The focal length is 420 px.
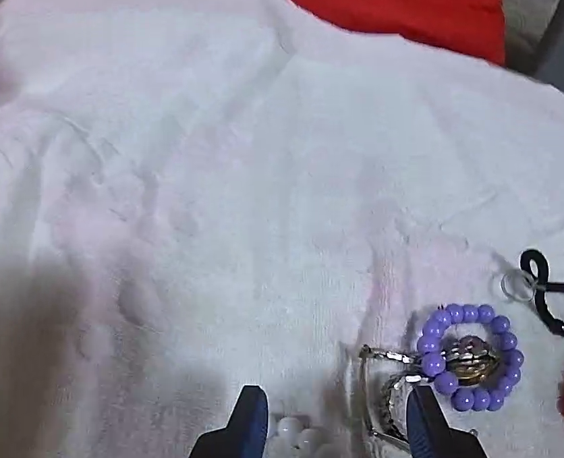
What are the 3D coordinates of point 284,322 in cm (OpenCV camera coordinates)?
(0.1, 3.9, 17.1)

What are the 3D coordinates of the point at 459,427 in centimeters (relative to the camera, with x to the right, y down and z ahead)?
(6.9, 7.7, 13.8)

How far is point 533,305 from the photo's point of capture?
18.2 cm

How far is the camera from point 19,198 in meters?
0.199

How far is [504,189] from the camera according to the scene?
0.845 ft

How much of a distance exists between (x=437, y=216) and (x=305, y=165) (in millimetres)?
84

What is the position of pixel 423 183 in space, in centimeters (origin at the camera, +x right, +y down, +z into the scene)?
(8.7, -3.0, 24.7)

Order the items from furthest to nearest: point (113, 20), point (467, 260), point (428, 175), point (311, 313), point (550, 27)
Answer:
1. point (550, 27)
2. point (113, 20)
3. point (428, 175)
4. point (467, 260)
5. point (311, 313)

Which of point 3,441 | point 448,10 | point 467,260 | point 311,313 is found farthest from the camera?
point 448,10

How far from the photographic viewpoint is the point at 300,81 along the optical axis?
345 millimetres

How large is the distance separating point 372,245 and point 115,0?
392mm

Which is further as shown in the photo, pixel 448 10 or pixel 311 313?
pixel 448 10

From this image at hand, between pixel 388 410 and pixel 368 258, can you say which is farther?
pixel 368 258

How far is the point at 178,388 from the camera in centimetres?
14.7

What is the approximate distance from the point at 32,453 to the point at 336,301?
143 mm

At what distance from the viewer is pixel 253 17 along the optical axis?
0.385 m

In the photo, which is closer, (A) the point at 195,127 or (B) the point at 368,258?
(B) the point at 368,258

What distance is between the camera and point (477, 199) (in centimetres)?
24.2

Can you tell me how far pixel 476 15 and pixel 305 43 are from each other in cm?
39.8

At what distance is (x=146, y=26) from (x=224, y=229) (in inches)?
11.36

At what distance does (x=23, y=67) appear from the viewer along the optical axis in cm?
36.1

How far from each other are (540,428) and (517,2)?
3.105 feet

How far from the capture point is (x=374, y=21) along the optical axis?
1.909ft
